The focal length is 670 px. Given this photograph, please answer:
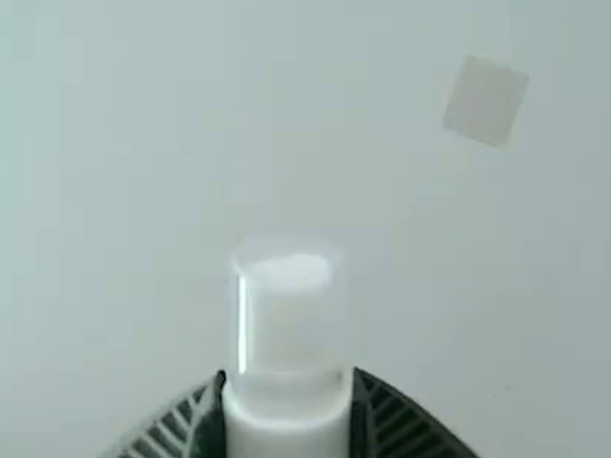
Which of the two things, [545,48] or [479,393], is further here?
[479,393]

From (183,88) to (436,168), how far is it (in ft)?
0.67

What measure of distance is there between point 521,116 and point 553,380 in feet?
0.81

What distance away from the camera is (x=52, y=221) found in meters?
0.54

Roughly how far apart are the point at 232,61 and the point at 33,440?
37.7cm

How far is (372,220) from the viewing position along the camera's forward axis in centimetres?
55.4

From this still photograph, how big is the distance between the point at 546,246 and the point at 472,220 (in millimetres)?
69

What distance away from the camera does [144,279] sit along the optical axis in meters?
0.56

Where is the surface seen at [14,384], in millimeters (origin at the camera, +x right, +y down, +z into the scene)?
(-253, 135, 579)

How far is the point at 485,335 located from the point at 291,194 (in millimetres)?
215

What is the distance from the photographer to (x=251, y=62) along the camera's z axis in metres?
0.49

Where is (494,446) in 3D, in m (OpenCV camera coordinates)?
(0.179, 0.206, 0.617)

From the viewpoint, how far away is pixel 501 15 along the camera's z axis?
0.48 metres

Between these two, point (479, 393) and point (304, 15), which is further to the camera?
point (479, 393)

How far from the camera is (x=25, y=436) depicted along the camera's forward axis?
1.943 feet

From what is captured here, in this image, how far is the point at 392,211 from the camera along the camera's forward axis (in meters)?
0.55

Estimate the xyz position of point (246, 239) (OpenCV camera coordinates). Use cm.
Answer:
(-4.8, 0.9, 55.3)

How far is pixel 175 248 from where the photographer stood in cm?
55.6

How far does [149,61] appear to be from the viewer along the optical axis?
49.5 centimetres

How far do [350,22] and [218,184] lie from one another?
159 mm
